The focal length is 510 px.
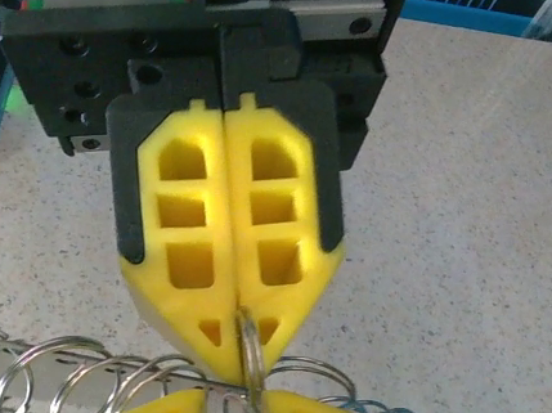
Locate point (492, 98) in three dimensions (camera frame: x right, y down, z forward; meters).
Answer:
(0.260, -0.130, 0.641)

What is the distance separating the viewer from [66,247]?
0.361 metres

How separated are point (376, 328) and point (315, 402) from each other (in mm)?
325

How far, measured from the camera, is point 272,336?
0.111 meters

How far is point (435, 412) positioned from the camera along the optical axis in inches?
14.30

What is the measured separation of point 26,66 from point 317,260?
0.085m

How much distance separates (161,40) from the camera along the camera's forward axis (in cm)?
12.0

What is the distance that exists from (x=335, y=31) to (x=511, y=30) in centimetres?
79.7

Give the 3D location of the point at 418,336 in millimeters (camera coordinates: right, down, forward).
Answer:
(110, 101, 399)

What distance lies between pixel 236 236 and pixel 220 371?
30mm

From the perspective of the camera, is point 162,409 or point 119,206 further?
point 119,206

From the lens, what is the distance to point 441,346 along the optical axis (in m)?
0.399

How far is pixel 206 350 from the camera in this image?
108mm

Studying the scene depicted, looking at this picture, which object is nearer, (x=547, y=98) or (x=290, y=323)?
(x=290, y=323)

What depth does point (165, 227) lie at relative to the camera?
0.374 feet

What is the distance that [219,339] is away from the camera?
0.111m
